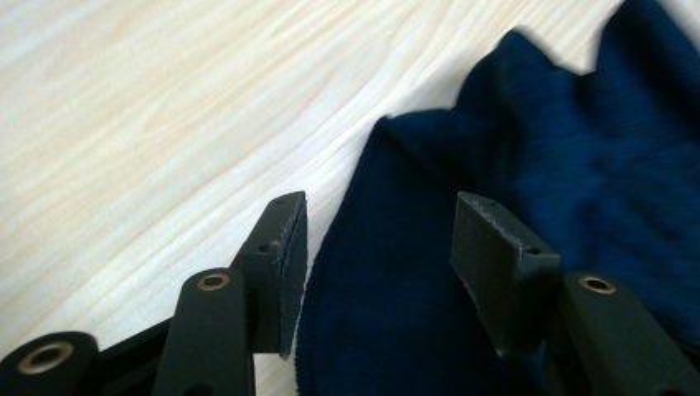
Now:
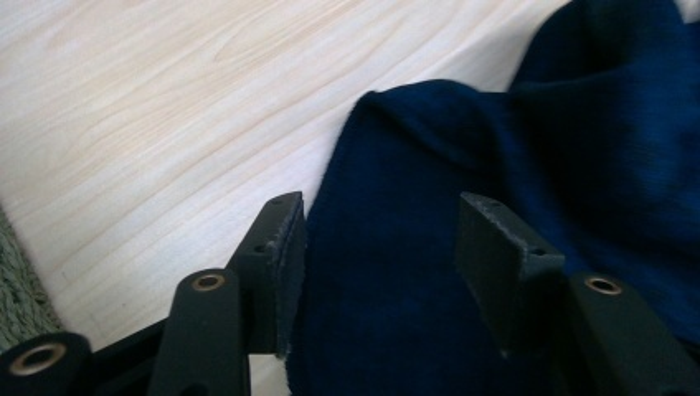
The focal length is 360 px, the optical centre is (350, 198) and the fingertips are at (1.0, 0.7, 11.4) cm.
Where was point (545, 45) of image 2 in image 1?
[470, 97]
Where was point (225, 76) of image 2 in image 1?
[158, 145]
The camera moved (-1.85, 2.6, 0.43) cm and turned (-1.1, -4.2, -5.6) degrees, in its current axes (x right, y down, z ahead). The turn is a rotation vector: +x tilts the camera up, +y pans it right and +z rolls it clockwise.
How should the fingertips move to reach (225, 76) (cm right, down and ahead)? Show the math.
Same point in image 1: (158, 145)
Lens distortion: small
Corrected for the turn = (158, 145) rotated by (1.1, 4.2, 5.6) degrees = (196, 123)
Shift in y = 123 - 76 = 47 px
Pixels from centre = 123 - 198 = -75 px
Depth = (focal length * move down - pixels from centre * move ahead) / shift = (360 * 2.6 - (-75) * 0.43) / 47 = (936 - (-32.25)) / 47 = 968.25 / 47 = 20.6 cm
Right of the camera = (x - centre x) * depth / focal length = (225 - 350) * 20.6 / 360 = -7.2 cm
Down from the camera = (y - centre y) * depth / focal length = (76 - 198) * 20.6 / 360 = -7.0 cm
From the fingertips = (right, down, depth) - fingertips = (-7.2, -7.0, 20.6) - (1.0, 0.7, 11.4) = (-8.2, -7.7, 9.2) cm
Would the fingertips close on that exact spot? no
